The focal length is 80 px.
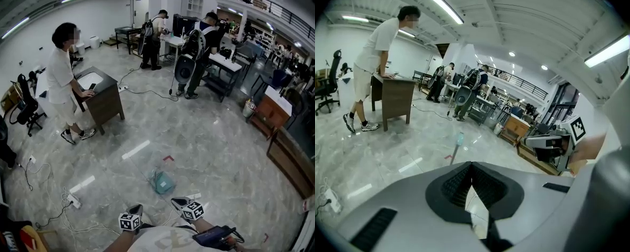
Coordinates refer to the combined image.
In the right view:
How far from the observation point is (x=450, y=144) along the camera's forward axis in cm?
126.1

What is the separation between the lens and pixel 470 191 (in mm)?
755

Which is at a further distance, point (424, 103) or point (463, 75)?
point (463, 75)

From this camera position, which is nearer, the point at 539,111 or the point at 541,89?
the point at 541,89

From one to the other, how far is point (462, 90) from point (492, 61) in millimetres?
5903

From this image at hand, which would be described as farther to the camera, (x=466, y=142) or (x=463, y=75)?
(x=463, y=75)

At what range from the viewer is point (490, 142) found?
72.36 inches

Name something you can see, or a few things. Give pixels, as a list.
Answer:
- dustpan (457,144)

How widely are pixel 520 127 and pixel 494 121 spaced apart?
90.8cm

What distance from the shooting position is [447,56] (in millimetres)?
2686

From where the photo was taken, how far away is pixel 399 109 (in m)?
0.878

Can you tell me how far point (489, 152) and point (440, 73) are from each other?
2629 millimetres

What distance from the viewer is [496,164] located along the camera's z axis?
1.304 meters

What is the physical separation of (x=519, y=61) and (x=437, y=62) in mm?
5974

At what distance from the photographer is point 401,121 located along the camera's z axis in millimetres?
1117

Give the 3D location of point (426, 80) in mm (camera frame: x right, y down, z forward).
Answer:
(-2107, -2093, 3090)

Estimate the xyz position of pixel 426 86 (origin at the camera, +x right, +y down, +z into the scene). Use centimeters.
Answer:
(-216.0, -184.5, 319.9)

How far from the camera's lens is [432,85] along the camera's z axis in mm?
2339
